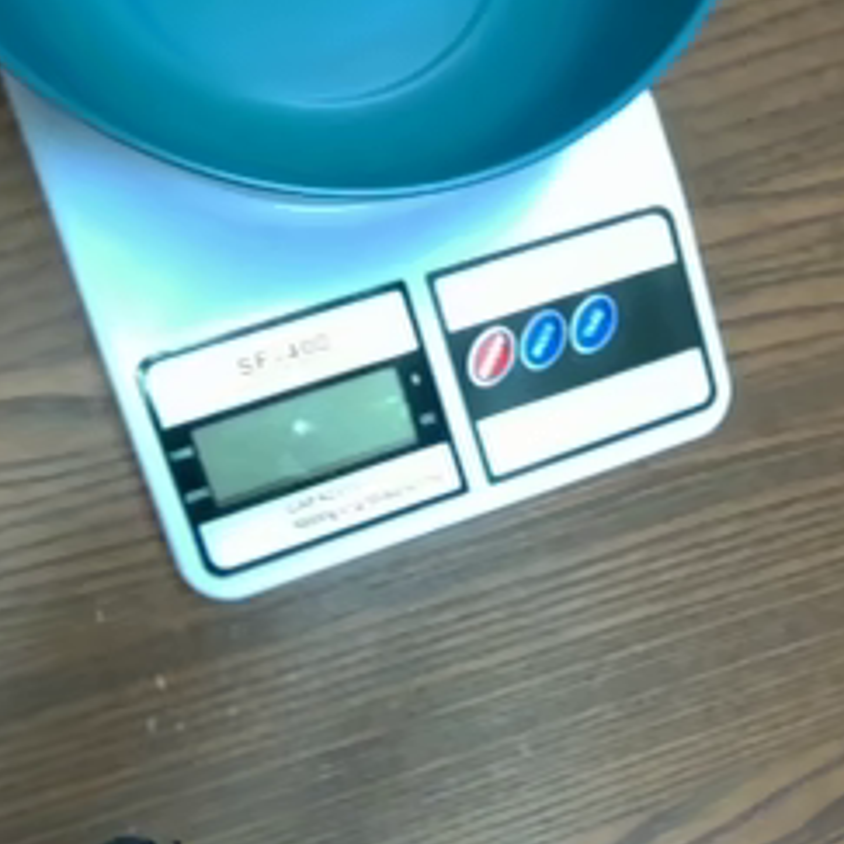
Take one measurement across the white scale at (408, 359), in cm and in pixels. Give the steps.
Real size ≈ 15.1 cm
Edge pixels: (102, 349), (669, 151)
Apparent size = sqrt((669 - 102)^2 + (349 - 151)^2) = 601 px
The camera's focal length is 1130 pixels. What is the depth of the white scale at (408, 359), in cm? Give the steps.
Distance = focal length * real size / apparent size = 1130 * 15.1 / 601 = 28.4 cm
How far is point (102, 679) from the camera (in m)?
0.283
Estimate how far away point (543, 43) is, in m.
0.261
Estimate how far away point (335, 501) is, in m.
0.281
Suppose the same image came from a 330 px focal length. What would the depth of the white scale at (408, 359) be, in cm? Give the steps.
Distance = focal length * real size / apparent size = 330 * 15.1 / 601 = 8.3 cm
